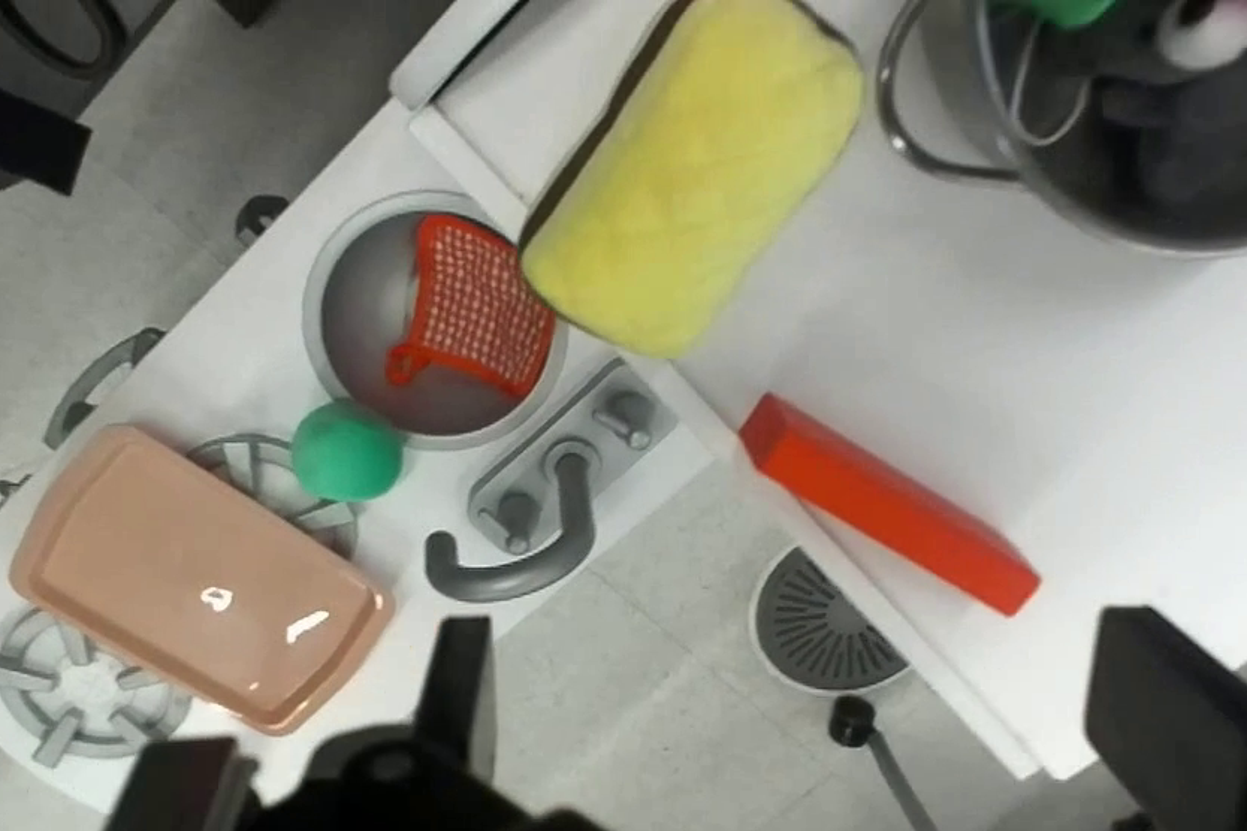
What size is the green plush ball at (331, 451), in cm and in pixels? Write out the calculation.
Physical size ~ 6.5 cm
Edge pixels: (293, 451), (401, 451)
Size in pixels = 401 - 293 = 108 px
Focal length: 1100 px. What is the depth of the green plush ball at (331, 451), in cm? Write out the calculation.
Depth = focal length * physical size / size in pixels = 1100 * 6.5 / 108 = 66.2 cm
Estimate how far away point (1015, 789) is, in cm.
139.8
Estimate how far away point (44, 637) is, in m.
0.744
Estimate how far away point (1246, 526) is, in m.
0.328
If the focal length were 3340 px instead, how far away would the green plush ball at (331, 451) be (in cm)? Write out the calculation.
Depth = focal length * physical size / size in pixels = 3340 * 6.5 / 108 = 201.0 cm
